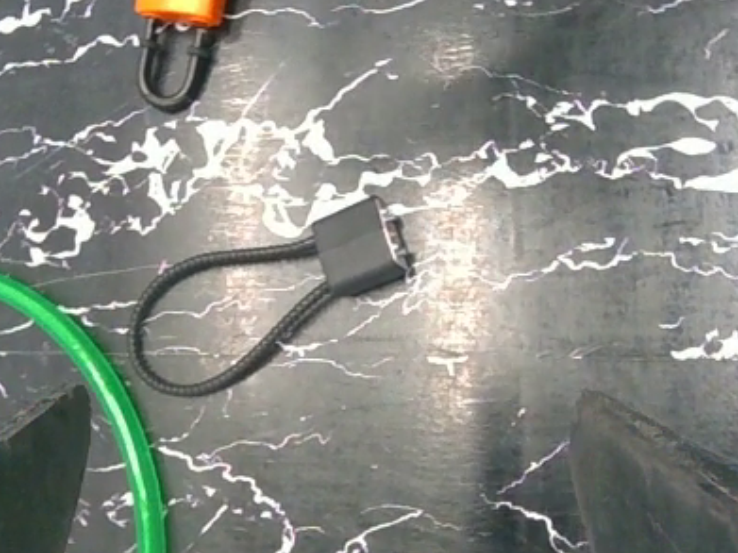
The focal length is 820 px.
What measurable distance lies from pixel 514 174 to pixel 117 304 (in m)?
0.20

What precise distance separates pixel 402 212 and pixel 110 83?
167mm

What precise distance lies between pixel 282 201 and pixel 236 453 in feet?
0.38

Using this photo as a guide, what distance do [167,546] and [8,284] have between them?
15.1cm

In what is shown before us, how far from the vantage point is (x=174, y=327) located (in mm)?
378

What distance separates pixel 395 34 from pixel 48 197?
19.1 cm

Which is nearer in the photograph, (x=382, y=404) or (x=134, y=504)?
(x=382, y=404)

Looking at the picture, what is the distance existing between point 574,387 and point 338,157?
0.463 ft

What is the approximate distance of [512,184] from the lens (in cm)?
34.0

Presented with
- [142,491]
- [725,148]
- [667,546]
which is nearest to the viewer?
[667,546]

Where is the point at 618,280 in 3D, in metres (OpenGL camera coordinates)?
(0.097, -0.002, -0.323)

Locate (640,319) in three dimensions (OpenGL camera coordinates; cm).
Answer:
(10.5, -1.7, -31.9)

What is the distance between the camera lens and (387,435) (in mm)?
342

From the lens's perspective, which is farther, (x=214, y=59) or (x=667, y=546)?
(x=214, y=59)

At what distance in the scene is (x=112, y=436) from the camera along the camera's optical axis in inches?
14.96

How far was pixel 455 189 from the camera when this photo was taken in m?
0.35

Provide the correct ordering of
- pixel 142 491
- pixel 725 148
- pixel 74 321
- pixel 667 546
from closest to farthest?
pixel 667 546 < pixel 725 148 < pixel 142 491 < pixel 74 321

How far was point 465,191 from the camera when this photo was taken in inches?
13.61

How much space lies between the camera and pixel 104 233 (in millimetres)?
396

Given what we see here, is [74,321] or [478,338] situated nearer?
[478,338]

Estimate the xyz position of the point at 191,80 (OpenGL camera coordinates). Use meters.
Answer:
(-0.084, 0.092, -0.385)

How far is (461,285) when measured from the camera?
1.120 feet

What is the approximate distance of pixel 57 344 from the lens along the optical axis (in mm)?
397
